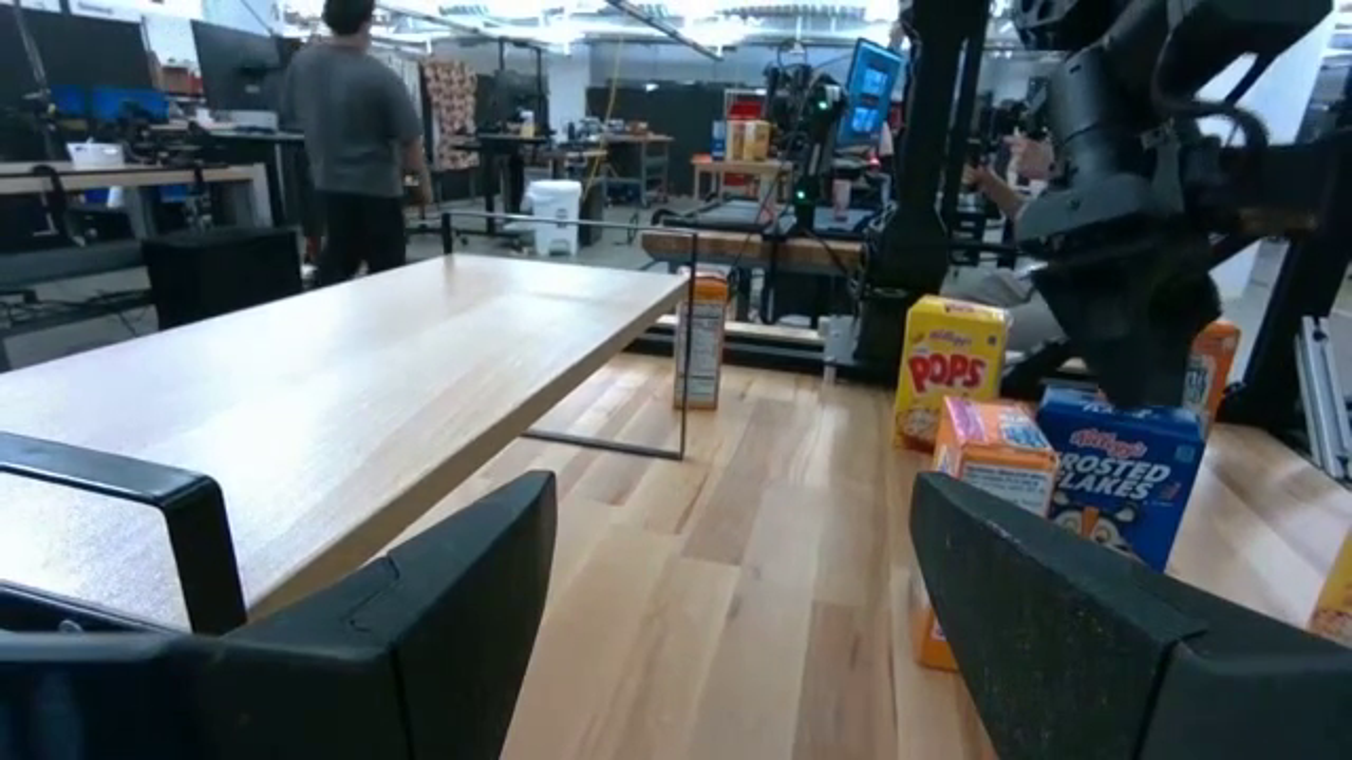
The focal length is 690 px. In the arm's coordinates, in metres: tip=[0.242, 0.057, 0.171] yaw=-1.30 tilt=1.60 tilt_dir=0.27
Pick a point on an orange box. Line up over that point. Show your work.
Orange box: at (993, 450)
Going straight down, the gripper lands: below the picture
Offset right in the picture ~ 0.129 m
Offset up in the picture ~ 0.177 m
Picture right, in the arm's axes = (cos(yaw), sin(yaw)) = (cos(-1.30), sin(-1.30)) = (0.267, -0.964)
Picture up, in the arm's axes = (-sin(yaw), cos(yaw)) = (0.964, 0.267)
Move = offset right * picture right + offset up * picture up = 0.129 * (0.267, -0.964) + 0.177 * (0.964, 0.267) = (0.205, -0.077) m
New position = tip + move = (0.242, 0.057) + (0.205, -0.077) = (0.447, -0.020) m
Distance to move = sqrt(0.205**2 + (-0.077)**2) = 0.219 m
Already lined up (within 0.02 m)? 0.219 >= 0.02, so no
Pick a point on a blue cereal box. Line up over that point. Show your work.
Blue cereal box: at (1129, 452)
Going straight down, the gripper lands: below the picture
Offset right in the picture ~ 0.213 m
Offset up in the picture ~ 0.210 m
Picture right, in the arm's axes = (cos(yaw), sin(yaw)) = (cos(-1.30), sin(-1.30)) = (0.267, -0.964)
Picture up, in the arm's axes = (-sin(yaw), cos(yaw)) = (0.964, 0.267)
Move = offset right * picture right + offset up * picture up = 0.213 * (0.267, -0.964) + 0.210 * (0.964, 0.267) = (0.259, -0.149) m
New position = tip + move = (0.242, 0.057) + (0.259, -0.149) = (0.501, -0.092) m
Distance to move = sqrt(0.259**2 + (-0.149)**2) = 0.299 m
Already lined up (within 0.02 m)? 0.299 >= 0.02, so no
